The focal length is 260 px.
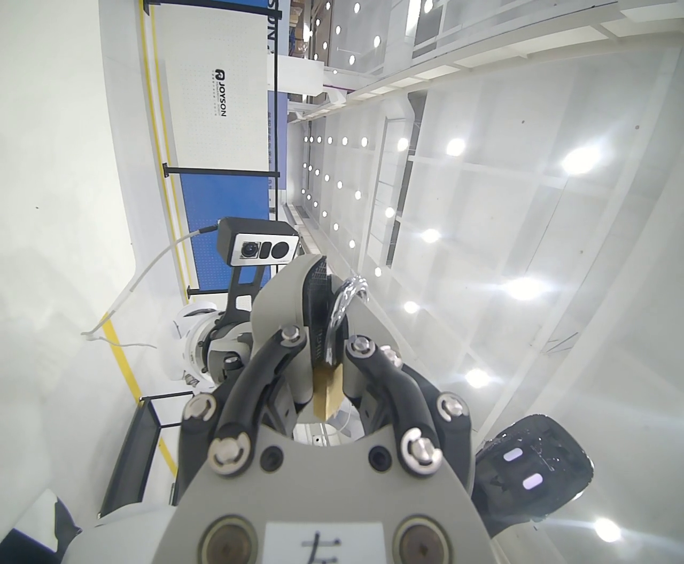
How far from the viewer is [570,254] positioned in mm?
4614

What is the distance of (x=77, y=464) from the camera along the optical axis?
121.5 centimetres

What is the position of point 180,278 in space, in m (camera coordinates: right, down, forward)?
(-2.030, -0.059, 3.363)

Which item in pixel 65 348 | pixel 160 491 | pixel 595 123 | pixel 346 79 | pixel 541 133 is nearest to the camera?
pixel 65 348

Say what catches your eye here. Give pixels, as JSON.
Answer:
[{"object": "silver shackle", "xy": [347, 296]}]

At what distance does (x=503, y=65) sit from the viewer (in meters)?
5.376

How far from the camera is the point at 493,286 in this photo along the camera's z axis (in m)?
6.014

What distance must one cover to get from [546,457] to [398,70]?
10005 mm

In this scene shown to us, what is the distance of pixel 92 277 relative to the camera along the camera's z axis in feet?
1.301

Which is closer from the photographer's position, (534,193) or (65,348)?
(65,348)

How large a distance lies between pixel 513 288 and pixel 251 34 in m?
6.367

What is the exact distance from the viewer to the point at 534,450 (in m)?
0.502

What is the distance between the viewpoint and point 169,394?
2.131 m

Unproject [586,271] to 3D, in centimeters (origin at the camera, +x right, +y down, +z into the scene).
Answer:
(449.5, -21.0, 427.0)

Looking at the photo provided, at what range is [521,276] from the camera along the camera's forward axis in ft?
17.843

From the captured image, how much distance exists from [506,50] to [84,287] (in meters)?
7.617

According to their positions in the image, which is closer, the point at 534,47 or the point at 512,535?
the point at 534,47

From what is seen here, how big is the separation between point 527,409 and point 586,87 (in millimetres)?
6420
